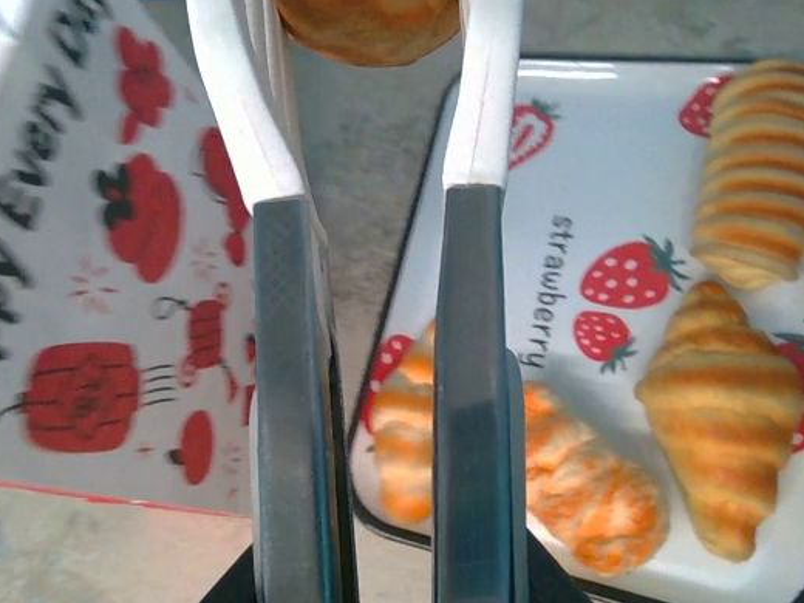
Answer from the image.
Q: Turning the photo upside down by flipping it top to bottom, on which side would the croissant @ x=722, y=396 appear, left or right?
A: right
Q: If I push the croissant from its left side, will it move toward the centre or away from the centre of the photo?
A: away from the centre
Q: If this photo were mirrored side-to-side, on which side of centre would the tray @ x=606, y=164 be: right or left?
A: left
